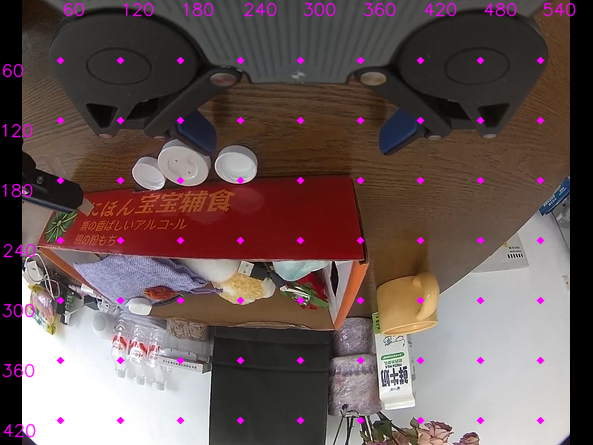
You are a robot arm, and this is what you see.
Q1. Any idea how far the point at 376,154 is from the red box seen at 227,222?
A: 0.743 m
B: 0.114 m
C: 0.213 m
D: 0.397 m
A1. B: 0.114 m

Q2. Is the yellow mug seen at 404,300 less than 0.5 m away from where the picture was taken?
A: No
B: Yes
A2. B: Yes

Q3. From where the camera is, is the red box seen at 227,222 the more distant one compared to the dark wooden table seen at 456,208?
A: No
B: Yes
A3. A: No

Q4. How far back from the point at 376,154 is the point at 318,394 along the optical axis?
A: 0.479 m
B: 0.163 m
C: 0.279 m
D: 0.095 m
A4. C: 0.279 m

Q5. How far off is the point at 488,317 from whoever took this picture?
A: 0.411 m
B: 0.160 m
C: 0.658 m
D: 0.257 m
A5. C: 0.658 m

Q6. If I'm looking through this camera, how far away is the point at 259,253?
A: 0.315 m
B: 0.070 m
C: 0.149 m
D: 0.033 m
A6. C: 0.149 m

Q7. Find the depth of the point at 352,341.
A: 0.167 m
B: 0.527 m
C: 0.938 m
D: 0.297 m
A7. B: 0.527 m

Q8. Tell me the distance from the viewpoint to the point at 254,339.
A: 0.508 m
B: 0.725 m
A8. A: 0.508 m

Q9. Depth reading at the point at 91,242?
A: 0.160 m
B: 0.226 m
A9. A: 0.160 m

